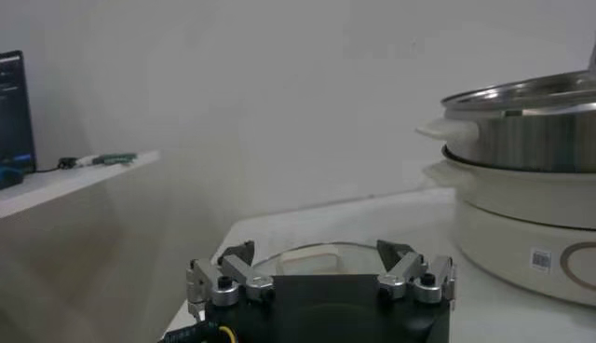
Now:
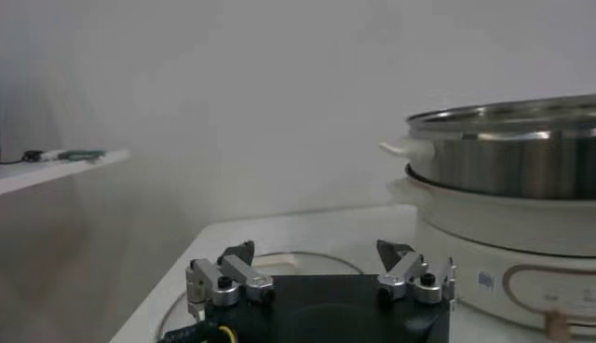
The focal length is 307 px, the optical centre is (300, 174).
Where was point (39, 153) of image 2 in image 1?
[73, 159]
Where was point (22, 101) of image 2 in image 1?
[52, 110]
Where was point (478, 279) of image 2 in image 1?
[532, 259]
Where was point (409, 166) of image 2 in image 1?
[446, 148]
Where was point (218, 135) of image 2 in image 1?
[242, 131]
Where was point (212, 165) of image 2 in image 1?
[238, 162]
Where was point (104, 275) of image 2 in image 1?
[139, 275]
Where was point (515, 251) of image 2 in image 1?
[573, 228]
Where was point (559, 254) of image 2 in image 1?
out of view
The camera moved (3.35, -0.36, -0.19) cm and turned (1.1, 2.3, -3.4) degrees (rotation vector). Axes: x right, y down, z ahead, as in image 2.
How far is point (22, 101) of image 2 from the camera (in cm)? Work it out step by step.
Match in image 1: (52, 110)
Lens distortion: small
Without the rotation = (52, 110) rotated by (-1.1, -2.3, 3.4) degrees = (36, 99)
Parallax in x = 36 - 22 = 14 px
Pixels from centre = 36 - 300 = -264 px
Depth = (focal length * move right - pixels from centre * move ahead) / parallax = (307 * 3.35 - (-264) * (-0.19)) / 14 = (1028.45 - 50.16) / 14 = 978.29 / 14 = 69.9 cm
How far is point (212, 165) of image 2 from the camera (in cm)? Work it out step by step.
Match in image 1: (238, 162)
Lens distortion: small
Without the rotation = (238, 162) rotated by (-1.1, -2.3, 3.4) degrees = (226, 164)
Parallax in x = 226 - 212 = 14 px
Pixels from centre = 226 - 300 = -74 px
Depth = (focal length * move right - pixels from centre * move ahead) / parallax = (307 * 3.35 - (-74) * (-0.19)) / 14 = (1028.45 - 14.06) / 14 = 1014.39 / 14 = 72.5 cm
